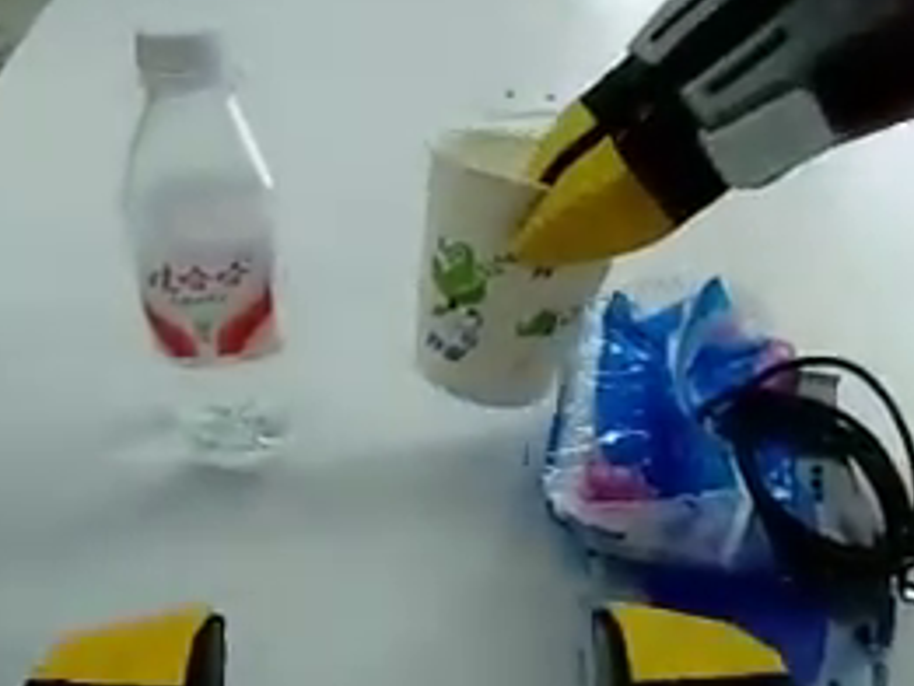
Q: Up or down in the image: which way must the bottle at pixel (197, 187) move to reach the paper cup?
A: down
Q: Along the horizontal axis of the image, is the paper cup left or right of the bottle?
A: right
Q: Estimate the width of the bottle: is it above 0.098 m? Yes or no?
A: no
